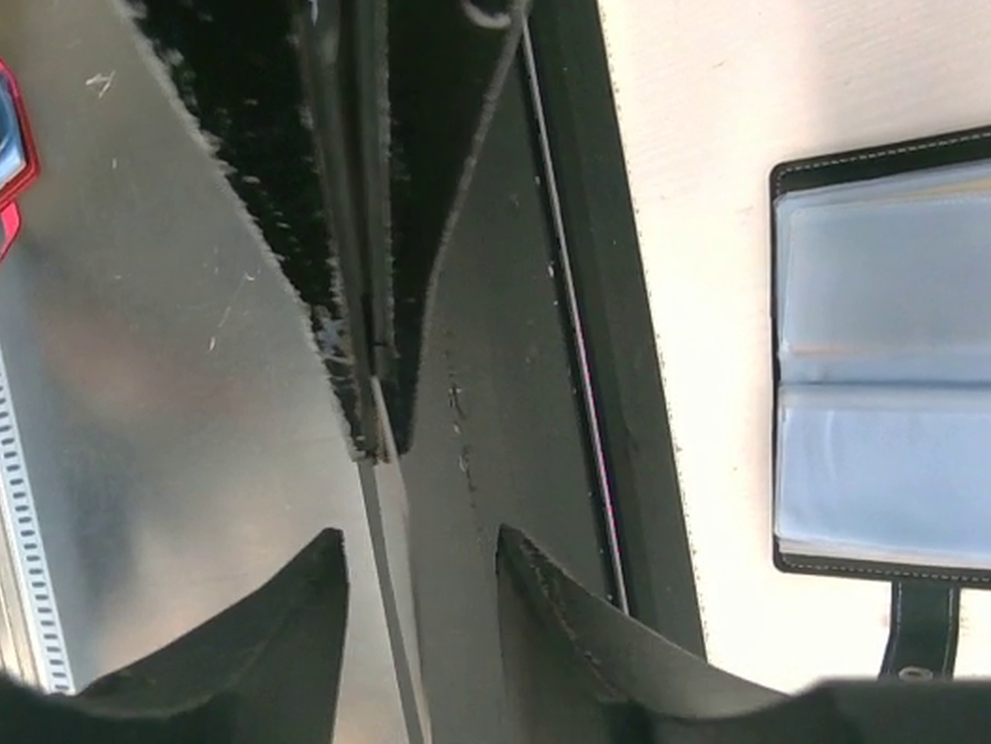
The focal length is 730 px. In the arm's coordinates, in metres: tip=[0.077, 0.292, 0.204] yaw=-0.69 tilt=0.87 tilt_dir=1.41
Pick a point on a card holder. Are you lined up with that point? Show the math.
Card holder: at (899, 258)
Where the gripper would land if it went straight down: (661, 433)
Error right in the picture ≈ 0.081 m
Error up in the picture ≈ 0.068 m
Picture right, in the arm's axes = (cos(yaw), sin(yaw)) = (cos(-0.69), sin(-0.69)) = (0.771, -0.637)
Picture up, in the arm's axes = (-sin(yaw), cos(yaw)) = (0.637, 0.771)
Move = error right * picture right + error up * picture up = 0.081 * (0.771, -0.637) + 0.068 * (0.637, 0.771) = (0.106, 0.001) m
New position = tip + move = (0.077, 0.292) + (0.106, 0.001) = (0.183, 0.293) m
Distance to move = sqrt(0.106^2 + 0.001^2) = 0.106 m
Lined up (within 0.02 m)? 0.106 >= 0.02, so no
